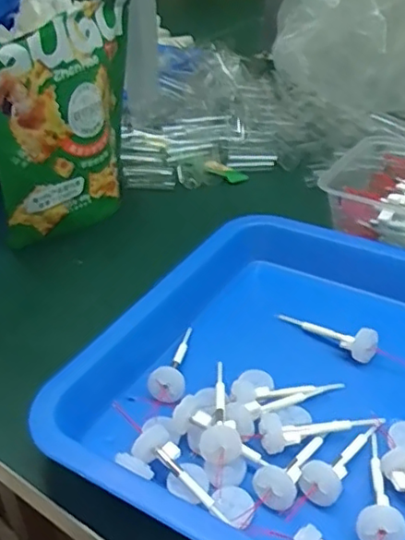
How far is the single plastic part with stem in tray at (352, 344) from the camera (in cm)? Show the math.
Endpoints: (278, 318), (377, 333)
Physical size ≈ 6.4 cm
Size in the image = √((377 - 278)² + (333 - 318)²) = 100 px
Focal length ≈ 600 px
Distance from the camera = focal length · physical size / size in the image = 600 · 6.4 / 100 = 38.4 cm
